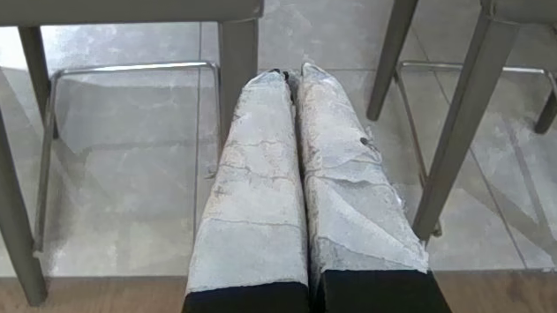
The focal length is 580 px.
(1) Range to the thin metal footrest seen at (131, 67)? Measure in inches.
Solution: Approx. 51.1 inches
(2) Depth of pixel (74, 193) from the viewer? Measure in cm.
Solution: Approx. 106.6 centimeters
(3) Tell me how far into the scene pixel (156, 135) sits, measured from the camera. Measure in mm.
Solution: Approx. 1194 millimeters
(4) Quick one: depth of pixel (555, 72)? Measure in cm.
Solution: Approx. 145.5 centimeters
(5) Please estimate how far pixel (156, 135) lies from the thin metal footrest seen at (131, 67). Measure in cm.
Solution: Approx. 20.9 centimeters
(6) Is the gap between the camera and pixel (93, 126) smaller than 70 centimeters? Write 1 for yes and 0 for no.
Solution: 0
